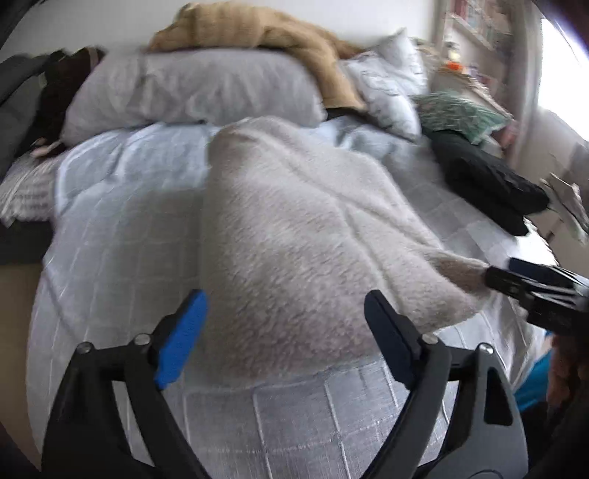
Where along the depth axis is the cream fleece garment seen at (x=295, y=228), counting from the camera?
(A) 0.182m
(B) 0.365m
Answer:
(A) 0.182m
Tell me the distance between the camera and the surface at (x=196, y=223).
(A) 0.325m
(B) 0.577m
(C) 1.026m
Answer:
(A) 0.325m
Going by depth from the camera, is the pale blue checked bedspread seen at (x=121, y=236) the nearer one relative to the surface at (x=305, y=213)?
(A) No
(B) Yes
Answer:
(A) No
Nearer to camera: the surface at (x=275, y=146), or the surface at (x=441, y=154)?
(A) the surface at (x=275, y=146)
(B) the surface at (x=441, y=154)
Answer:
(A) the surface at (x=275, y=146)
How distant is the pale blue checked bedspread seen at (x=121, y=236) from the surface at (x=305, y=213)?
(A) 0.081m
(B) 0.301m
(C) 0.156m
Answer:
(B) 0.301m
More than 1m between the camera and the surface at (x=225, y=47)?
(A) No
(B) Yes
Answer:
(A) No
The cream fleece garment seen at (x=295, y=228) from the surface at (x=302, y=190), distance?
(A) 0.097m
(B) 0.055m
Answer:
(B) 0.055m
